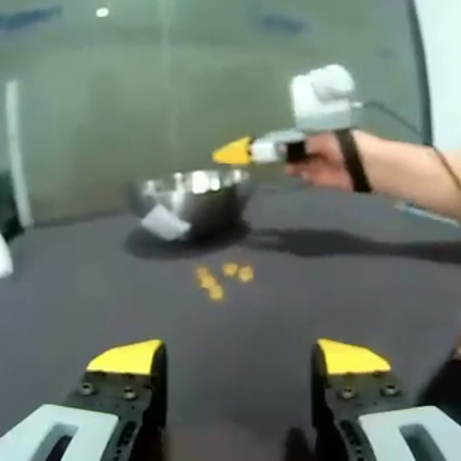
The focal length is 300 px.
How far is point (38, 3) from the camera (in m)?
0.504
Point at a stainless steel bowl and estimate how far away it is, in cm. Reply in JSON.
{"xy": [207, 198], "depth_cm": 38.7}
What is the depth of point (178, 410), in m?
0.151
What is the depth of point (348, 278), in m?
0.301
